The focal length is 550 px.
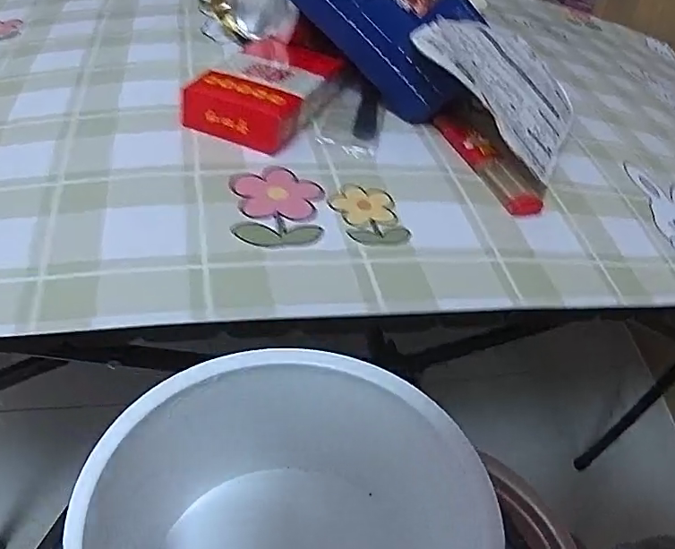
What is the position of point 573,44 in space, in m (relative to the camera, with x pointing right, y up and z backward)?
(0.278, 0.277, -0.567)

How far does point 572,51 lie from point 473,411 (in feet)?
1.71

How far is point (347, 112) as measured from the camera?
1.033ft

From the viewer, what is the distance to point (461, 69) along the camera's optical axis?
0.28 m

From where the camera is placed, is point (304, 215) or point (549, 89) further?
point (549, 89)

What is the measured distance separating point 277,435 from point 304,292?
0.10 metres

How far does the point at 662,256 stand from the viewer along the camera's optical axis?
292 millimetres

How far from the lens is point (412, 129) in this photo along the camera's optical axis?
0.32 m

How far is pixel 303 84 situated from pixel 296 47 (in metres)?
0.05

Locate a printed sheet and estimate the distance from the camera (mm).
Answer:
[507, 86], 323 mm

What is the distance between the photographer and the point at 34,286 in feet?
0.62

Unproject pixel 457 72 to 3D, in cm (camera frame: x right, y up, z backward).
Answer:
(6.3, 10.5, -26.7)

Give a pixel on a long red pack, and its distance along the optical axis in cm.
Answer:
[499, 168], 29.4 cm

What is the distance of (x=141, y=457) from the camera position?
0.10 m

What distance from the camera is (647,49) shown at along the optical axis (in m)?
0.70

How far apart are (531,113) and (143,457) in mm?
311

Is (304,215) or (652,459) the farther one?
(652,459)

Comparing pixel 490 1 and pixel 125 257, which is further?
pixel 490 1

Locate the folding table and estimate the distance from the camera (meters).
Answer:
[13,168], 0.236 meters

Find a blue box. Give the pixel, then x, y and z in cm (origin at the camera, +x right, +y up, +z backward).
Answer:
[371,14], at (2.2, 14.6, -28.5)

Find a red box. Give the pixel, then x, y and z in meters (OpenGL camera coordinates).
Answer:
(257, 99), at (-0.038, 0.088, -0.264)

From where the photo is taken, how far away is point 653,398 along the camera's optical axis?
2.026 feet
